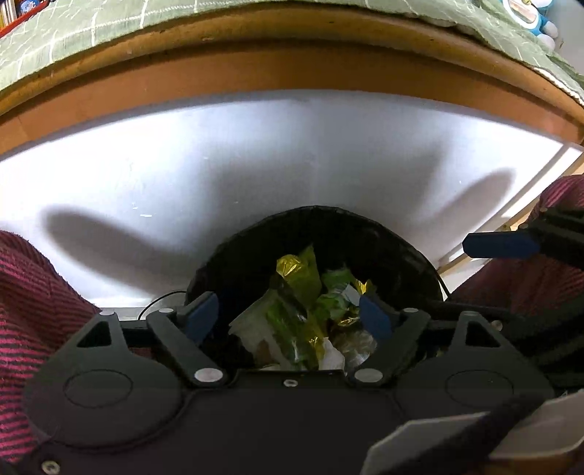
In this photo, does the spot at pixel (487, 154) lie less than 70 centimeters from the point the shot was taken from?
yep
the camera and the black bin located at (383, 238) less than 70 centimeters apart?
yep
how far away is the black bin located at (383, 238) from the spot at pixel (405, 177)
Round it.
Best guess: 8 centimeters.
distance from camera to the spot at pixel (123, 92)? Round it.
It's about 15 centimeters away.
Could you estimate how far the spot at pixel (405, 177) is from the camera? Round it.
Around 32 centimeters.
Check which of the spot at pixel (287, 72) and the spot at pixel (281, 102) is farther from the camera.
The spot at pixel (281, 102) is the farther one.
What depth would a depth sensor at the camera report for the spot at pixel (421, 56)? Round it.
The camera is 15 centimeters from the spot at pixel (421, 56).
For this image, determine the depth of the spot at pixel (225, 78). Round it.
Depth: 16 centimeters.
